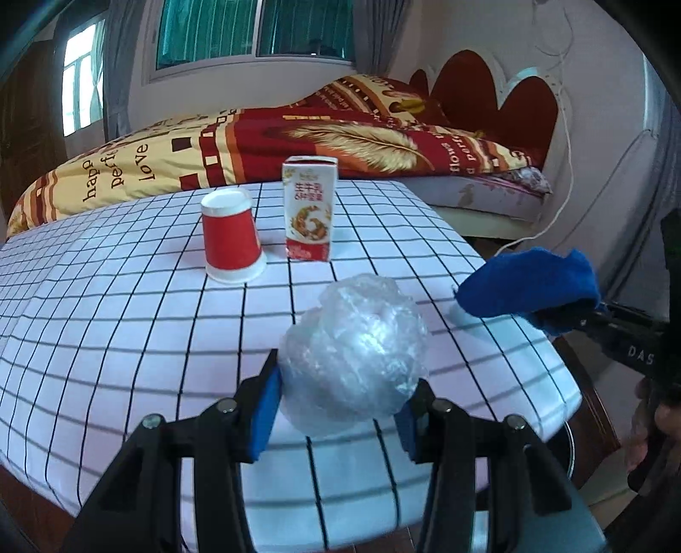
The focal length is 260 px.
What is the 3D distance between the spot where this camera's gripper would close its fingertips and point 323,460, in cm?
7.0

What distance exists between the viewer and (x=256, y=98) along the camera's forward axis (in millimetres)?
1431

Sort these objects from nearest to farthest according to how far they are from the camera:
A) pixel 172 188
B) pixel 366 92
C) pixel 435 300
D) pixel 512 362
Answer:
pixel 512 362 → pixel 435 300 → pixel 172 188 → pixel 366 92

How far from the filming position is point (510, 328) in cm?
22.5

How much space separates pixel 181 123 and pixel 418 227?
4.110 feet

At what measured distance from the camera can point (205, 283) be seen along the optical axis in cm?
24.8

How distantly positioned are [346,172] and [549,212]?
86.2 cm

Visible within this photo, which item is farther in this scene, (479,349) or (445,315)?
(445,315)

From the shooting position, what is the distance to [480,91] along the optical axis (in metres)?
0.857

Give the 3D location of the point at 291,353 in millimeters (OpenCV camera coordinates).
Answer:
(-16, 23, 94)

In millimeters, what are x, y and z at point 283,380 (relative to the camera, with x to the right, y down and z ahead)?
(-21, 38, 103)

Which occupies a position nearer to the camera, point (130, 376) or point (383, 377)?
point (383, 377)

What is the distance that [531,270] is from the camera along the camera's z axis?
0.148 meters

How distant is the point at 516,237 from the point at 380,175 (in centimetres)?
68.2

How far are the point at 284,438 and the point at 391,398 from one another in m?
0.098

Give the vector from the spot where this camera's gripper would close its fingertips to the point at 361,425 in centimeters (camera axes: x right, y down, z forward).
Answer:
(1.9, 5.4, 2.4)

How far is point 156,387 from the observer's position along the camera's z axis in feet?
0.509

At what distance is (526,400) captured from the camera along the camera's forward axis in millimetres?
162

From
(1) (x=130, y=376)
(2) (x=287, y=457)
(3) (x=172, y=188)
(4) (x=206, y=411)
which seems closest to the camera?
(4) (x=206, y=411)

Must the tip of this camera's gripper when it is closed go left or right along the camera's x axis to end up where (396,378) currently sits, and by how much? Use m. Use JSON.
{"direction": "right", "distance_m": 0.022}

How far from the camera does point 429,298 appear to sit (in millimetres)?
253

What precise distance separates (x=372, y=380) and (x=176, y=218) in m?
0.406

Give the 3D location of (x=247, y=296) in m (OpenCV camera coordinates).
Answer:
(-0.082, 0.005, 0.239)

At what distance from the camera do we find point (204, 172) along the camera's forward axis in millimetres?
450

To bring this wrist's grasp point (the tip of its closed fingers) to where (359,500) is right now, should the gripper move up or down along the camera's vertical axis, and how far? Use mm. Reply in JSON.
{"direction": "down", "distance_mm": 89}

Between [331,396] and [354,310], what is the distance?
1.29 inches
